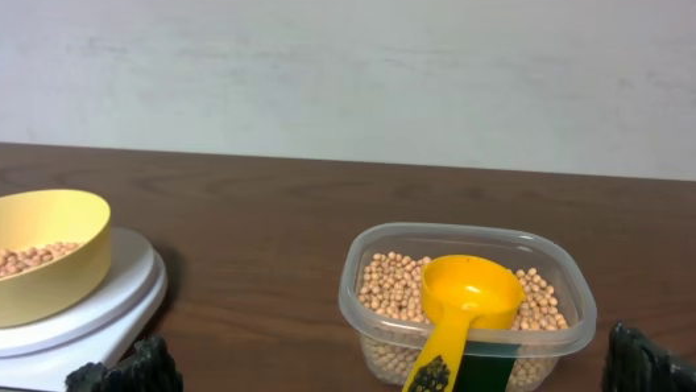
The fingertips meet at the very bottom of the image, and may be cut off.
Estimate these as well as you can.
<question>Where is the yellow scoop left-right relative to the gripper fingers, and how far?
(a) 61 millimetres left
(b) 61 millimetres right</question>
<answer>(b) 61 millimetres right</answer>
<question>State whether the scale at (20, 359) appears left or right of the gripper.
(a) left
(b) right</question>
<answer>(a) left</answer>
<question>The scale: still ahead of the fingertips after they advance 89 millimetres in the direction they face?
(a) No
(b) Yes</question>
<answer>(b) Yes</answer>
<question>Does the bowl at (17, 222) lie left or right of the jaws?
(a) left
(b) right</question>
<answer>(a) left</answer>
<question>Determine the axial distance between the fingertips and the yellow scoop.
(a) 65 millimetres
(b) 41 millimetres
(c) 105 millimetres
(d) 168 millimetres</question>
<answer>(d) 168 millimetres</answer>
